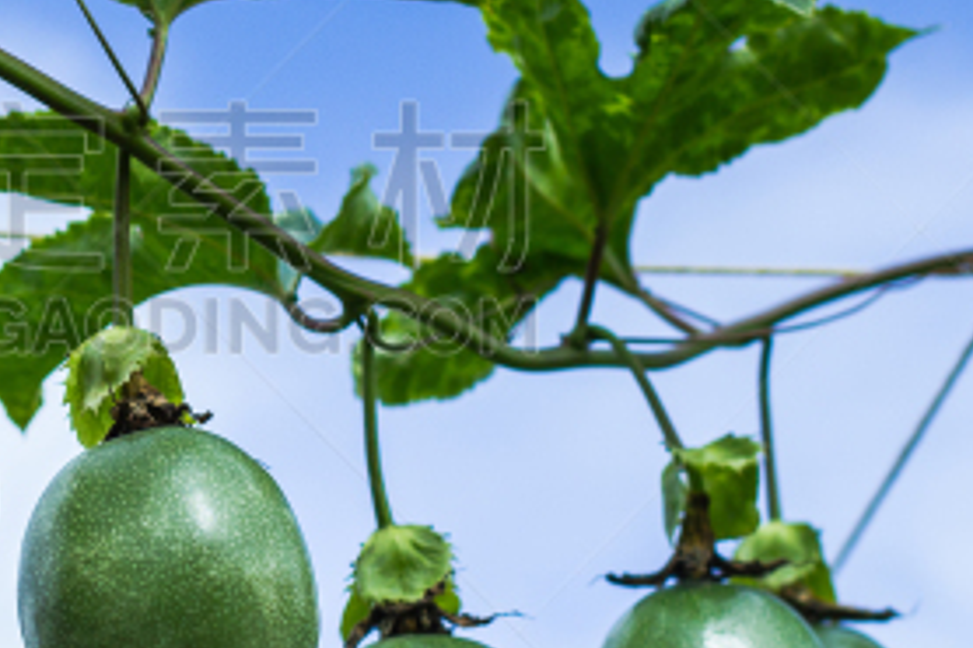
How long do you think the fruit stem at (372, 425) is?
4.1 cm
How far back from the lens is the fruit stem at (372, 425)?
52.3 cm
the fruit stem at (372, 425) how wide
0.3 cm
